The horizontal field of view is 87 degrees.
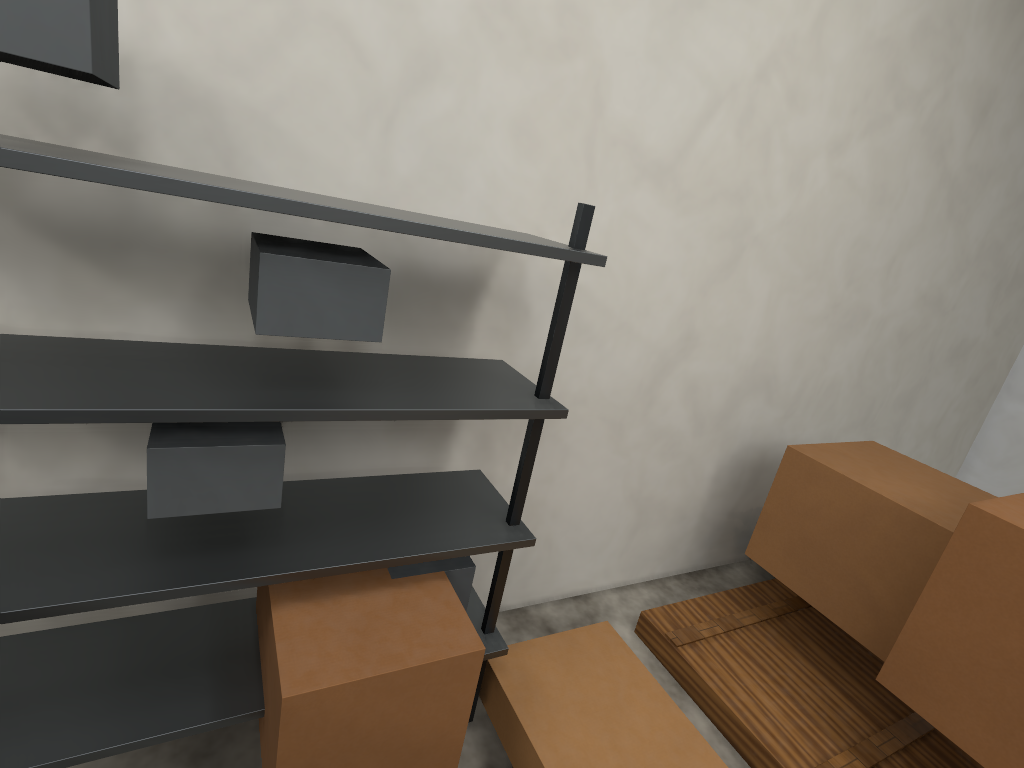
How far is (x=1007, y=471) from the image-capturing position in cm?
487.4

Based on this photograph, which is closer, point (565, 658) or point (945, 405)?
point (565, 658)

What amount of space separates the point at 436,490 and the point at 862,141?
8.420ft

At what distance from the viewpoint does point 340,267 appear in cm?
120.6

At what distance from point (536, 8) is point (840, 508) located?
7.472 ft

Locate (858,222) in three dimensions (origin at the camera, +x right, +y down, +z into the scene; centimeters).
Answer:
(179.1, -83.5, 277.8)

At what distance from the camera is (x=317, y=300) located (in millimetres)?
1210

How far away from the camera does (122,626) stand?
1.634 meters

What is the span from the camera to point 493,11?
1.627 meters

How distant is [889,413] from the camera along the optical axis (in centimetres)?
368.0

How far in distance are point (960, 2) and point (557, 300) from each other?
2.699m

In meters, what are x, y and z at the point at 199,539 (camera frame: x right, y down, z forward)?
(-0.818, 0.407, 1.406)

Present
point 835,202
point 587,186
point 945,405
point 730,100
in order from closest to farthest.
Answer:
1. point 587,186
2. point 730,100
3. point 835,202
4. point 945,405

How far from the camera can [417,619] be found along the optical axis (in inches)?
57.91

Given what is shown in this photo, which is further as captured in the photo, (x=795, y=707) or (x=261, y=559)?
(x=795, y=707)

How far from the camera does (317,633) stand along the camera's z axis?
53.54 inches

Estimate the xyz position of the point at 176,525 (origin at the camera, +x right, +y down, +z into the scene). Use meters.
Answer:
(-0.898, 0.379, 1.439)

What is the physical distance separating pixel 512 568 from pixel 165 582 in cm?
159.0

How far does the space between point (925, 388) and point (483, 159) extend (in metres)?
3.697

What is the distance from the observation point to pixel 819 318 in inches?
115.26

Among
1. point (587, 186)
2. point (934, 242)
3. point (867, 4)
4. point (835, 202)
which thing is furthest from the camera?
point (934, 242)

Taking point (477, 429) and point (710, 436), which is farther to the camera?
point (710, 436)

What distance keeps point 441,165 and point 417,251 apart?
28.2cm
